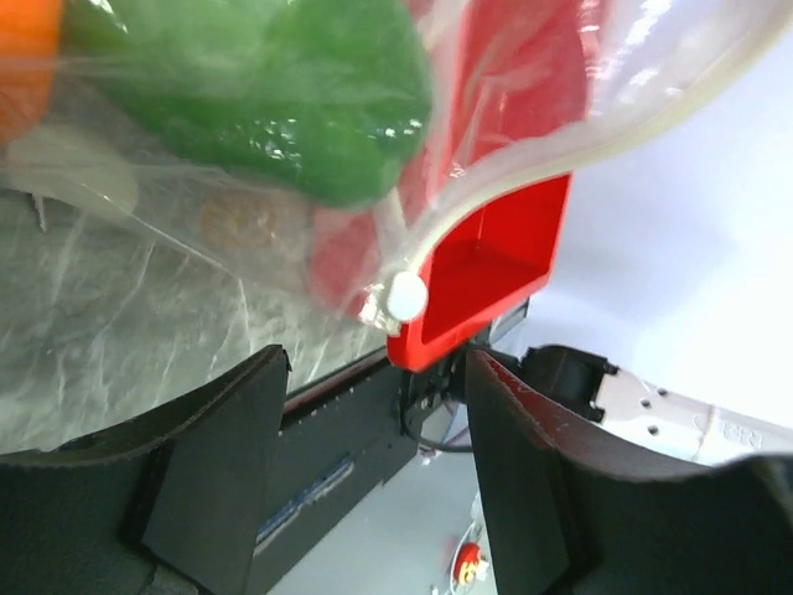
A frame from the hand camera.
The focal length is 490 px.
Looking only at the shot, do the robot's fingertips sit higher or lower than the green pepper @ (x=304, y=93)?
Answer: Lower.
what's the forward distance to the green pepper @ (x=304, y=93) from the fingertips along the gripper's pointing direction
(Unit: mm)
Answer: Approx. 24 mm.
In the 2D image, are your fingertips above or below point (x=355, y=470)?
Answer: Above.
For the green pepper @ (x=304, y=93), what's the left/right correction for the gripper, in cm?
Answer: Left by 1.5 cm.
